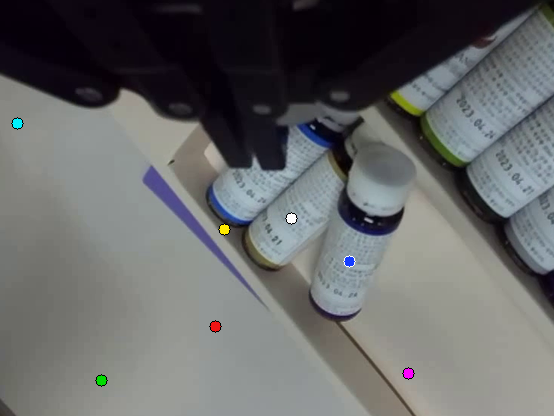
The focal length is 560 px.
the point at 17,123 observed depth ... 0.327 metres
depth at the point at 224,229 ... 0.241 metres
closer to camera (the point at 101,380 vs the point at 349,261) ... the point at 349,261
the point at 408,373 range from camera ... 0.243 metres
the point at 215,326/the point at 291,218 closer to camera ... the point at 291,218
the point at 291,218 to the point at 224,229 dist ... 0.034 metres
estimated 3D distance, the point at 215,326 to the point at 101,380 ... 0.102 metres
